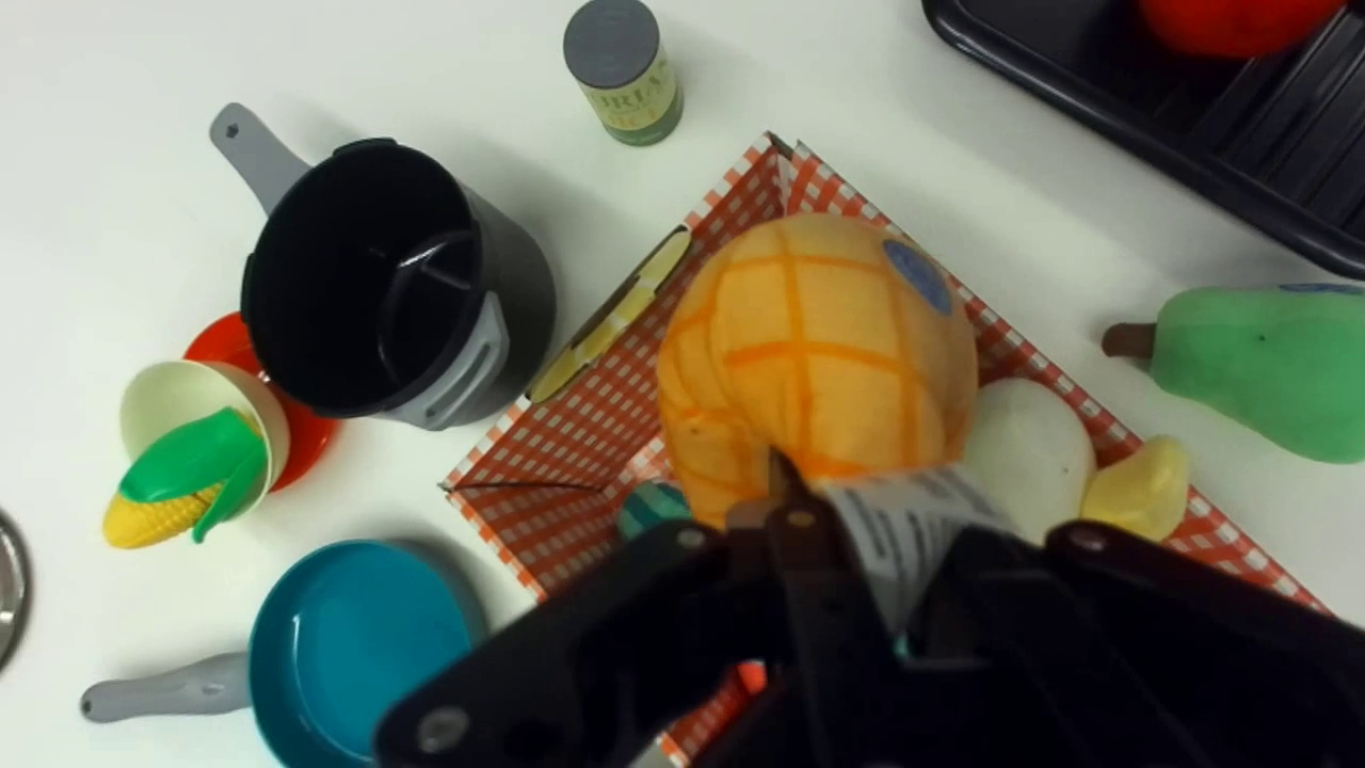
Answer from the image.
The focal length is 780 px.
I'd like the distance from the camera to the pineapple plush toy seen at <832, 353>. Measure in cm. 13.7 cm.
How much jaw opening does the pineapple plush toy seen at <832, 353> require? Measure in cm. 6.4 cm.
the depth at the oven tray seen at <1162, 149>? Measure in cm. 32.3 cm.
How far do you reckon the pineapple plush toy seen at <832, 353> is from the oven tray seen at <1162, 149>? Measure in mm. 269 mm.
